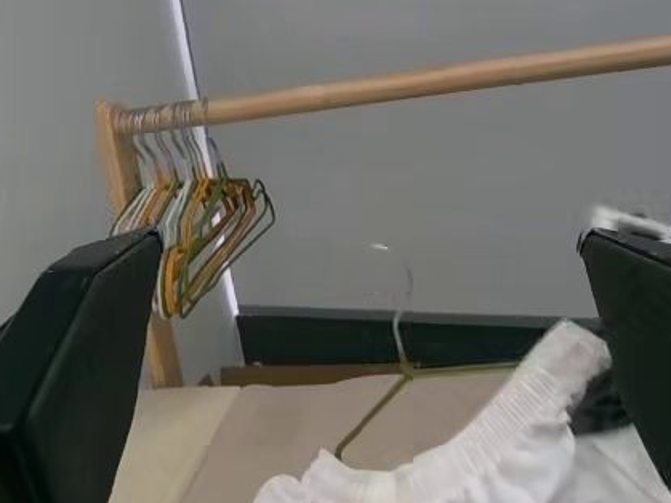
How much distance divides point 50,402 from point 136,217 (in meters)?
0.633

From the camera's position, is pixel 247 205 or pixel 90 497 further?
pixel 247 205

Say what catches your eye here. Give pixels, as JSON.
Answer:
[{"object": "wire hanger", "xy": [405, 372]}]

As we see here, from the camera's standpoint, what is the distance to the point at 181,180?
69.7cm

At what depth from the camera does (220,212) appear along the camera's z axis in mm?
735

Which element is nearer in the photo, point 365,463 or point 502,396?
point 502,396

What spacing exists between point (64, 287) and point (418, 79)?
1.941 ft

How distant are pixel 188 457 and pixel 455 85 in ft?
1.449

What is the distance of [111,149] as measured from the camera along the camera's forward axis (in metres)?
0.685

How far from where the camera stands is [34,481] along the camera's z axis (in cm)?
6.3

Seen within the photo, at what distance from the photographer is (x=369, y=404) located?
651 millimetres

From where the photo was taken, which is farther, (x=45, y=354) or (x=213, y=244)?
(x=213, y=244)

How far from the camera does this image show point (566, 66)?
0.595 meters

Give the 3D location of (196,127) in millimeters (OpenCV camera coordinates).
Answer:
(-150, -134, 671)

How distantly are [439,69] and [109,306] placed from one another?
1.940ft

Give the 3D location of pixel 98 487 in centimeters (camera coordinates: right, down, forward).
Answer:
(-2.9, 2.9, 7.7)

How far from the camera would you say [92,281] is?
2.97 inches

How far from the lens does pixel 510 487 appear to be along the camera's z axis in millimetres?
364
